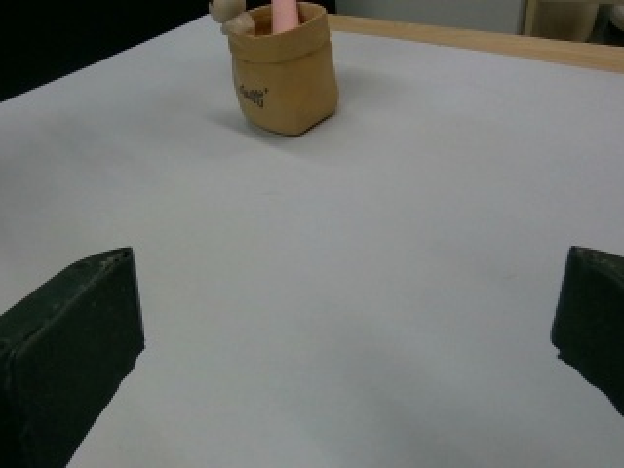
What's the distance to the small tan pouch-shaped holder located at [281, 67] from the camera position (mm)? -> Depth: 291 mm.
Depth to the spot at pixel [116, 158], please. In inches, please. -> About 13.9 in.
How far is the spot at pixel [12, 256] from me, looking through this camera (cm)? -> That's 27.7 cm.
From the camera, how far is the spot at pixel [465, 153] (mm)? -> Maybe 273 mm.
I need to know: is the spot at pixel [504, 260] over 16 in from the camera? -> no
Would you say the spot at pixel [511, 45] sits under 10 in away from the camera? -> no
